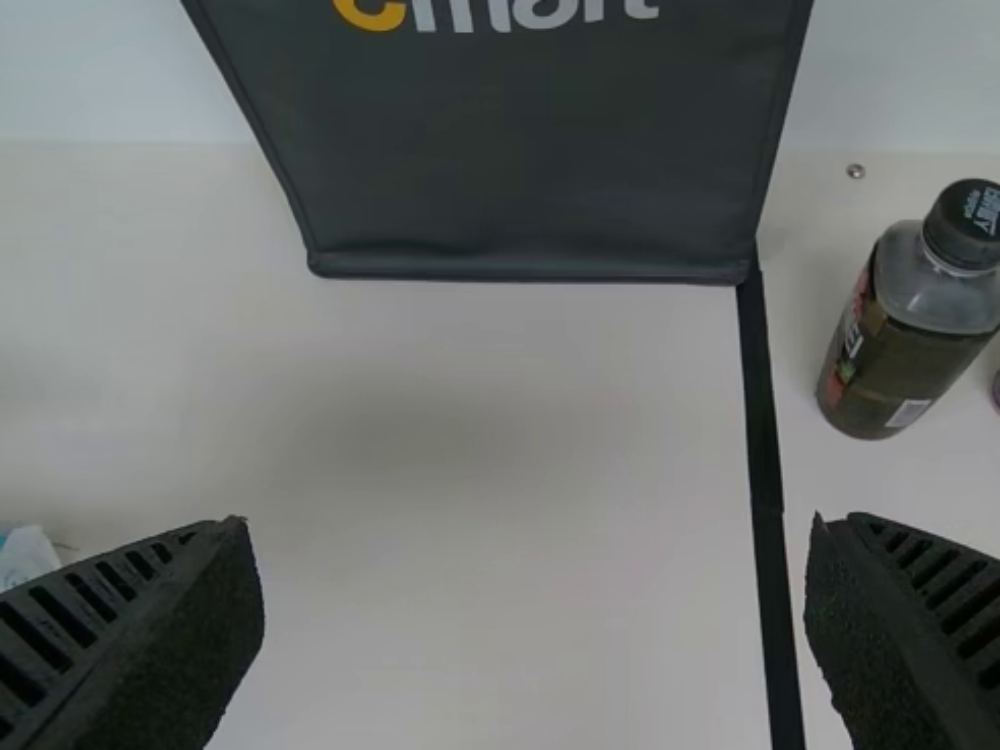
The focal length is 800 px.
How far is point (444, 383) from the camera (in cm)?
50.6
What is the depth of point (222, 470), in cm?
47.9
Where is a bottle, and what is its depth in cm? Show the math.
Pixel: (925, 305)
Edges: (859, 282), (989, 338)
Apparent span = √((989 - 859)² + (338 - 282)²) = 142 px
Physical span ≈ 6.9 cm
Depth = focal length × physical span / apparent span = 800 × 6.9 / 142 = 38.9 cm
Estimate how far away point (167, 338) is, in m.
0.517
